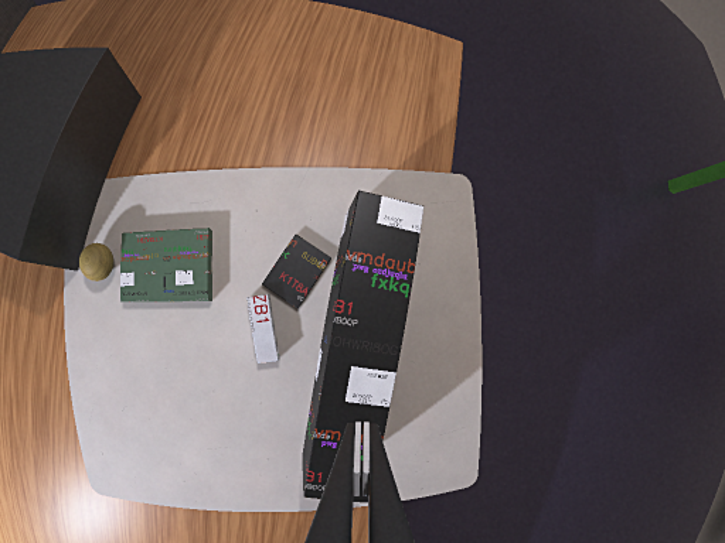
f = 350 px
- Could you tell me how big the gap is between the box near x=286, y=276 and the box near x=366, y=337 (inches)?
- 0.2 inches
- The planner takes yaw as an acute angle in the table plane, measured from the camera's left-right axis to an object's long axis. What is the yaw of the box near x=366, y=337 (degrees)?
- 80°
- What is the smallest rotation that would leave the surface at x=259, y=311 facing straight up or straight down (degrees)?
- 0°
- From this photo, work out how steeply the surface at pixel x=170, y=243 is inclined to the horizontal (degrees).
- 0°
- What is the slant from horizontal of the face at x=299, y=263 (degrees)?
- 0°
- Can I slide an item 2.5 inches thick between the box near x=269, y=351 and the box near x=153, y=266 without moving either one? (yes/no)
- no
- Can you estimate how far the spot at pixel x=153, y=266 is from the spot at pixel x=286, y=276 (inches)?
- 5.1 inches
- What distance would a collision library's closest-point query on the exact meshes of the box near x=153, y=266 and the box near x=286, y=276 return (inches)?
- 1.9 inches
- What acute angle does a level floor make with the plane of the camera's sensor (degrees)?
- 11°
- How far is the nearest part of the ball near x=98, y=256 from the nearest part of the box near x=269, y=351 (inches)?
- 5.6 inches
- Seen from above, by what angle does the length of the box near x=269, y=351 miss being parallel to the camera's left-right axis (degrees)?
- 81°
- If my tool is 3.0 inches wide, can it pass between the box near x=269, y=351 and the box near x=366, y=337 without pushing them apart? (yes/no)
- no
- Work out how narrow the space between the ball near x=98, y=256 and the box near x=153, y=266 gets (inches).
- 0.3 inches
